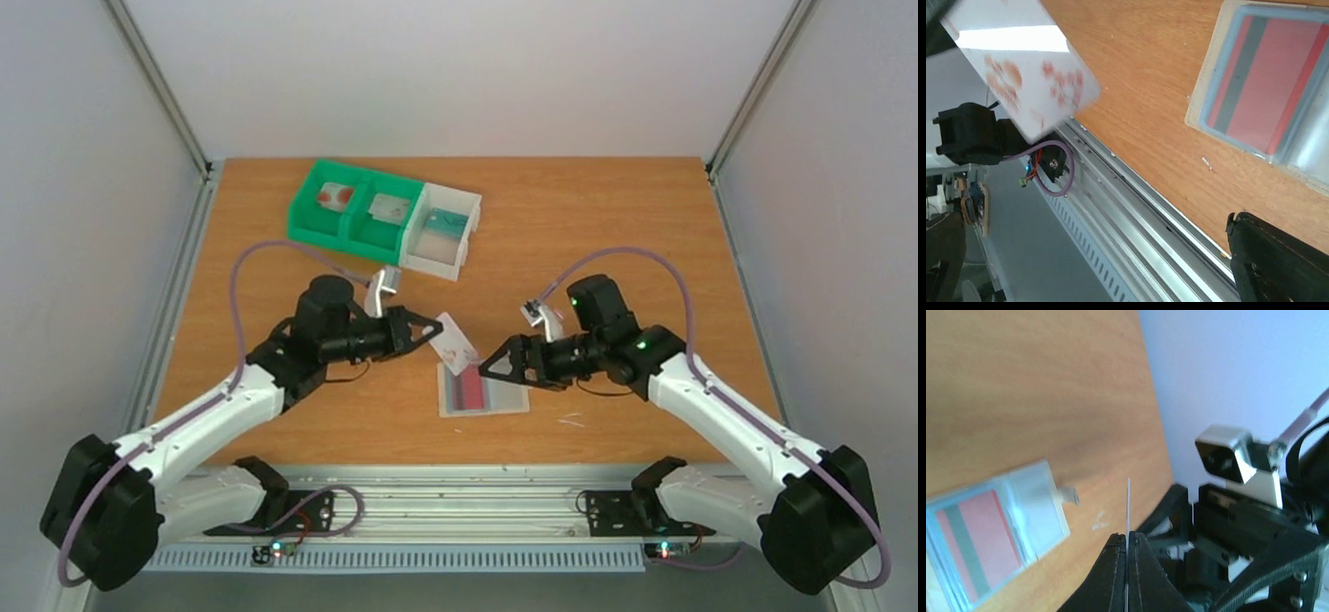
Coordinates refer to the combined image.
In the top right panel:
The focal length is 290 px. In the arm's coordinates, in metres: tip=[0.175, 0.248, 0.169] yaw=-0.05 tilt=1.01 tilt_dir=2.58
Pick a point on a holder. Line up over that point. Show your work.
Holder: at (1271, 83)
Spot straight below the gripper: (1290, 173)
Error right in the image ≈ -0.010 m
Error up in the image ≈ 0.060 m
Image right, in the arm's axes = (cos(yaw), sin(yaw)) = (cos(-0.05), sin(-0.05)) = (0.999, -0.050)
Image up, in the arm's axes = (-sin(yaw), cos(yaw)) = (0.050, 0.999)
Move = error right × image right + error up × image up = -0.010 × (0.999, -0.050) + 0.060 × (0.050, 0.999) = (-0.007, 0.060) m
New position = tip + move = (0.175, 0.248) + (-0.007, 0.060) = (0.168, 0.308) m
Length of the move = √((-0.007)² + 0.060²) = 0.060 m
Lined up before moving (within 0.02 m)? 0.060 ≥ 0.02, so no
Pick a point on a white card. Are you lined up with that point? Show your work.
White card: at (1030, 76)
Spot straight below the gripper: (1290, 173)
Error right in the image ≈ -0.033 m
Error up in the image ≈ 0.053 m
Image right, in the arm's axes = (cos(yaw), sin(yaw)) = (cos(-0.05), sin(-0.05)) = (0.999, -0.050)
Image up, in the arm's axes = (-sin(yaw), cos(yaw)) = (0.050, 0.999)
Move = error right × image right + error up × image up = -0.033 × (0.999, -0.050) + 0.053 × (0.050, 0.999) = (-0.030, 0.055) m
New position = tip + move = (0.175, 0.248) + (-0.030, 0.055) = (0.145, 0.303) m
Length of the move = √((-0.030)² + 0.055²) = 0.063 m
Lined up (within 0.02 m)? 0.063 ≥ 0.02, so no
